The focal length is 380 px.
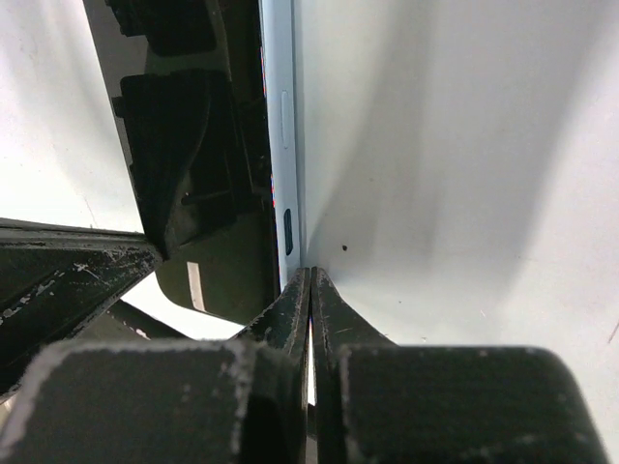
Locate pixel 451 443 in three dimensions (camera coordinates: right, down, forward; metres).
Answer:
(0.011, 0.017, 0.029)

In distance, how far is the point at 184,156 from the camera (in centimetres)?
14.9

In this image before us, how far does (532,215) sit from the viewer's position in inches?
3.96

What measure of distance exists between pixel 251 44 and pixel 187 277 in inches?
4.54

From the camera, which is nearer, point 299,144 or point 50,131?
point 299,144

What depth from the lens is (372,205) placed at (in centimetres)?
12.6

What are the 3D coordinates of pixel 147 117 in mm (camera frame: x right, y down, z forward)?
(-65, -44, 152)

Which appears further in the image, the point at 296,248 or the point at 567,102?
the point at 296,248

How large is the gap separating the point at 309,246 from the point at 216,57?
7.3 centimetres

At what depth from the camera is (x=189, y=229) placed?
166 mm

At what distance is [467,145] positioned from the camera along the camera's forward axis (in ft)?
0.336

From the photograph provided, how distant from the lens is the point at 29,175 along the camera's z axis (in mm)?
258

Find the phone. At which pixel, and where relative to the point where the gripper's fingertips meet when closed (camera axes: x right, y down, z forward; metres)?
[208, 193], offset (-0.039, -0.031, 0.001)

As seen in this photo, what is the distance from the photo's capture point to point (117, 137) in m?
0.188

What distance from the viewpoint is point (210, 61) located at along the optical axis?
12.5 cm

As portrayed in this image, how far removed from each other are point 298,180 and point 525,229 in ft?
0.244
